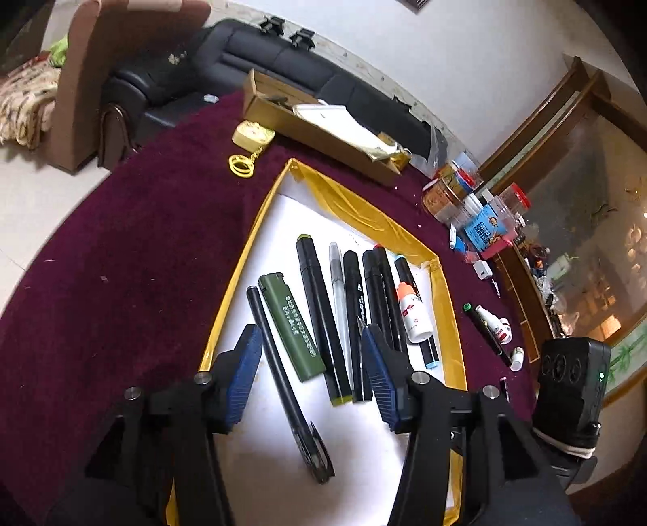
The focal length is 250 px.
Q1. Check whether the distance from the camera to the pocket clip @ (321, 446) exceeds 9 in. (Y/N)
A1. N

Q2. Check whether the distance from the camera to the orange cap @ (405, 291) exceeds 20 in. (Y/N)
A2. N

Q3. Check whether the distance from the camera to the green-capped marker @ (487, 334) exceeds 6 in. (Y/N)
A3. Y

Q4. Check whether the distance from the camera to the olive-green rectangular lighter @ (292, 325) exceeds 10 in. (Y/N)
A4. N

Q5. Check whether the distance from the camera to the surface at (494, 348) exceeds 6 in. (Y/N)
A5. Y

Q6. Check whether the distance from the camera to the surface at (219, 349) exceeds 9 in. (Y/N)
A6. N

